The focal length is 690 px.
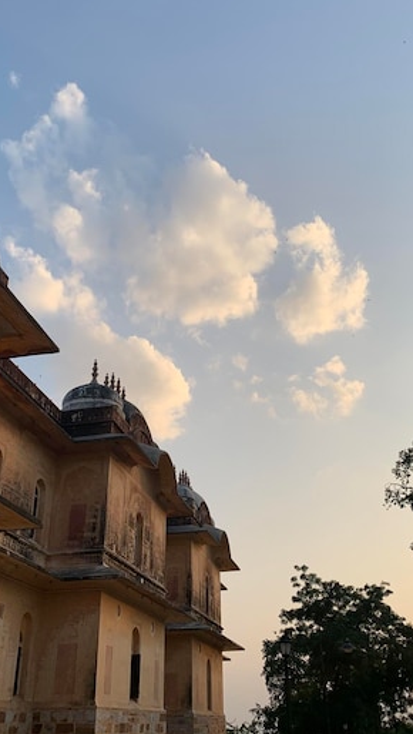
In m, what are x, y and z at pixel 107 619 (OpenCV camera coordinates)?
(-2.29, 5.83, 16.24)

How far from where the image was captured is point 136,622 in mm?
18192

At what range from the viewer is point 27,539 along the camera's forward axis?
15758 mm

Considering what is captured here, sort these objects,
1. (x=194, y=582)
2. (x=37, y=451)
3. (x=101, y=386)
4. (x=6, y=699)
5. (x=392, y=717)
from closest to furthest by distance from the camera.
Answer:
(x=6, y=699) → (x=37, y=451) → (x=101, y=386) → (x=194, y=582) → (x=392, y=717)

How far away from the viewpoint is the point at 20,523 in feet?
35.8

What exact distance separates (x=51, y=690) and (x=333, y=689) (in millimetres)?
21369

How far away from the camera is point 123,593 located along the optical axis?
17.0m

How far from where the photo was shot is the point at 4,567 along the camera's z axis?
1433 cm

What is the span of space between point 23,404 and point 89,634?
5.34 m

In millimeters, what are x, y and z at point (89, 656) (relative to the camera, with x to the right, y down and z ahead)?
(-2575, 6343, 15452)

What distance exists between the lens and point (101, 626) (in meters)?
15.8

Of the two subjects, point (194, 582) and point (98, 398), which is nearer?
point (98, 398)

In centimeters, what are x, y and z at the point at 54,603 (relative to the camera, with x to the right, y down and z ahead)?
(-350, 545, 1621)

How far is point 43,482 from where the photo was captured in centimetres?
1724

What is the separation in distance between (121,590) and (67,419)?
454cm

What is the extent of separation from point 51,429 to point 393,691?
2383 cm

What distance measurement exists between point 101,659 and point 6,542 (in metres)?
3.54

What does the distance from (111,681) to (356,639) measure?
19.2 metres

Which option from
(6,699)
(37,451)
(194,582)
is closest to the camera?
(6,699)

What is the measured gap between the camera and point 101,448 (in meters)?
17.7

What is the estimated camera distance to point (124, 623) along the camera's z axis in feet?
57.1

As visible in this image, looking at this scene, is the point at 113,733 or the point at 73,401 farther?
the point at 73,401

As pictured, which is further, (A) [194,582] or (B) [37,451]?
(A) [194,582]
